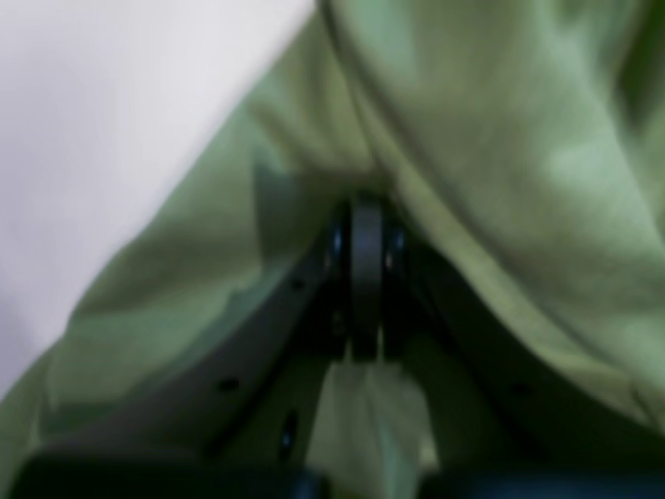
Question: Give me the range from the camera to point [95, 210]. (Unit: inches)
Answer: 4.8 inches

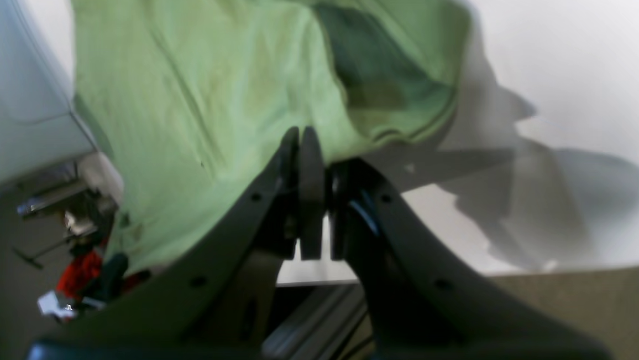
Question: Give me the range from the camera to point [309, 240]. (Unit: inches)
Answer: 3.7 inches

